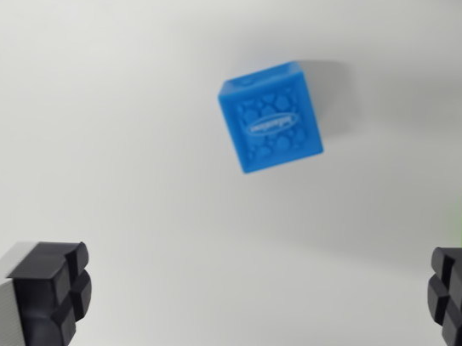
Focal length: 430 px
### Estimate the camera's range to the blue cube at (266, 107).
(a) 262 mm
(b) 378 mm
(a)

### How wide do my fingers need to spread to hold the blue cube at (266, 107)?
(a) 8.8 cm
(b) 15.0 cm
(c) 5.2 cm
(c)

